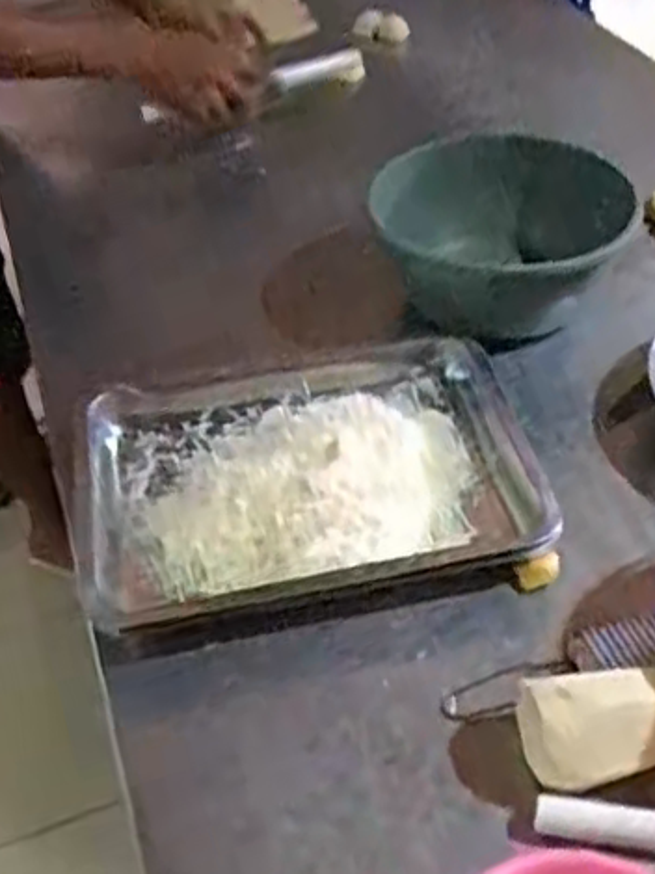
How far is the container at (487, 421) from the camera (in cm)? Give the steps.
Opposite edges: (70, 523), (543, 472)
Physical size: about 37.4 cm
Size in the image = sqrt((543 - 70)^2 + (523 - 472)^2) = 476 px
Focal length: about 1040 px
Distance from the camera = focal length * physical size / size in the image = 1040 * 37.4 / 476 = 81.7 cm
